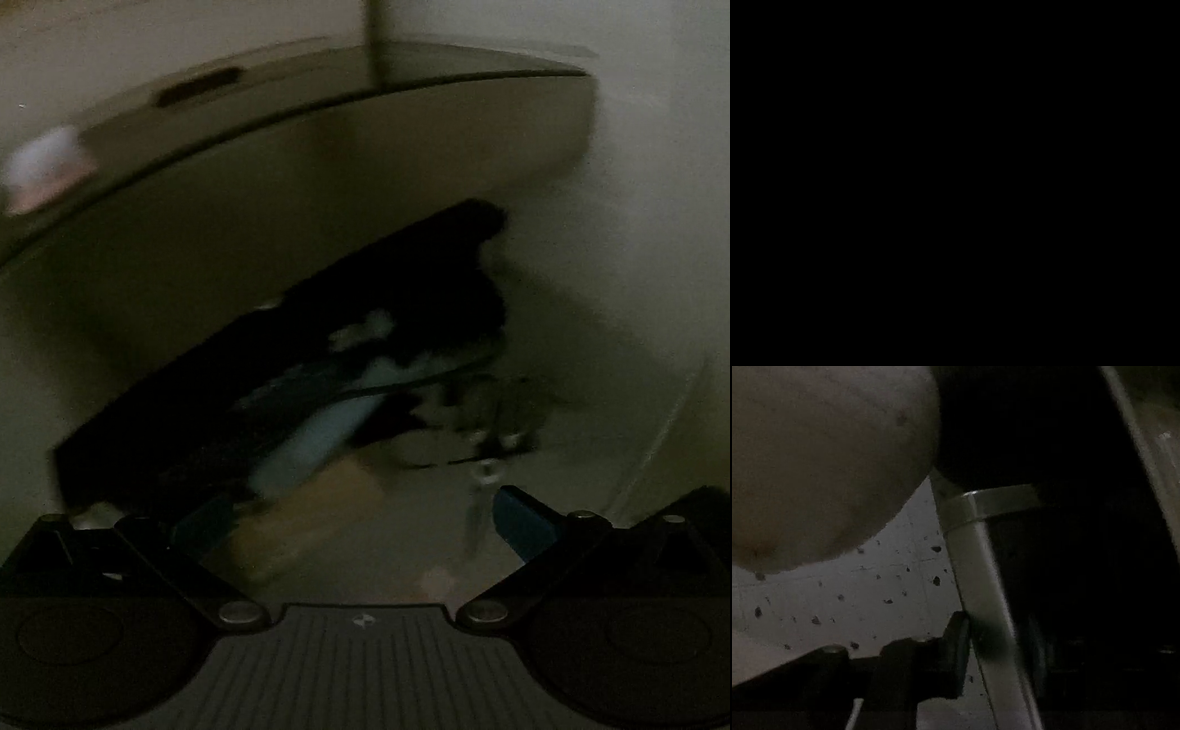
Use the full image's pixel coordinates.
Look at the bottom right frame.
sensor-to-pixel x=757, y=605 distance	53.5cm.
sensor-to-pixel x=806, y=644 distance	54.2cm.
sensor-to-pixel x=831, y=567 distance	58.6cm.
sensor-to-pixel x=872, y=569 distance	60.6cm.
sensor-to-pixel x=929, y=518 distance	65.7cm.
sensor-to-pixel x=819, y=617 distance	56.1cm.
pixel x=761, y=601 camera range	53.9cm.
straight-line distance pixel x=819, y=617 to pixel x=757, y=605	9.5cm.
